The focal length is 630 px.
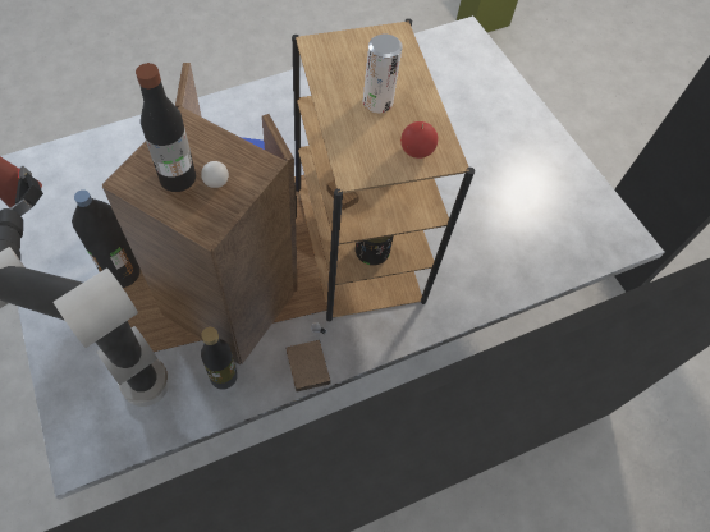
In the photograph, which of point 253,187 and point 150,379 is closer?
point 253,187

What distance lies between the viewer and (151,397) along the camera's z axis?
1298 mm

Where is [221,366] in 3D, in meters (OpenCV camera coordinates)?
(-0.263, 0.198, 1.239)

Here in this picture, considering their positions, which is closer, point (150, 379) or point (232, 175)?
point (232, 175)

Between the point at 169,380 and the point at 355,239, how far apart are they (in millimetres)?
527

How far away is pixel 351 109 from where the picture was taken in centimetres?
110.6

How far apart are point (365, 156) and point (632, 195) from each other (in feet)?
4.471

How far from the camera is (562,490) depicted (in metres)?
1.970

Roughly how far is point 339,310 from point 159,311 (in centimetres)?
41.3

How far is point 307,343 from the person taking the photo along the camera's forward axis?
4.570ft

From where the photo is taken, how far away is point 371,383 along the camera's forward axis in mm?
2087

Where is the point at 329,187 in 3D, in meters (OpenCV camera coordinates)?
(-0.049, -0.149, 1.198)

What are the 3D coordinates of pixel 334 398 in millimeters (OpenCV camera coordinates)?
(-68, 425, 2053)

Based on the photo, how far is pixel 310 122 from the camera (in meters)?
1.298

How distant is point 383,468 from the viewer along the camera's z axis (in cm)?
111.5

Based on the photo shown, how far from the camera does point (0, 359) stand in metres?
2.031

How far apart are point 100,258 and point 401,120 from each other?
70.6cm

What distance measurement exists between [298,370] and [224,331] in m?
0.203

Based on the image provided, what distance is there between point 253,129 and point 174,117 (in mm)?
847

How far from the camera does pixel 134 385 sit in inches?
49.78
